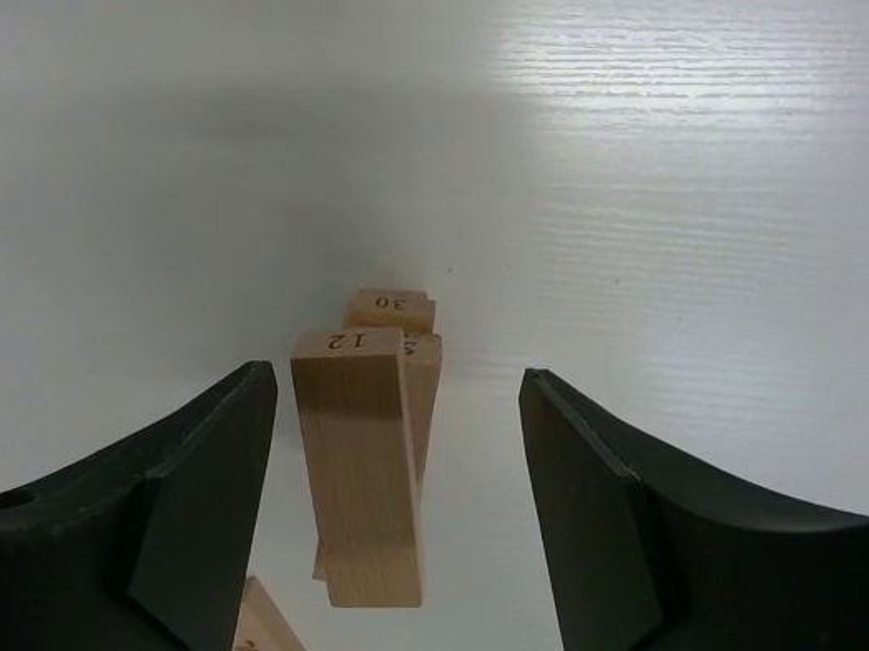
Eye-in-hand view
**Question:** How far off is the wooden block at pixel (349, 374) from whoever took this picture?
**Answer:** About 14.8 centimeters from the camera.

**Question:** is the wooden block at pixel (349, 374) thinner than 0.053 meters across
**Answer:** Yes.

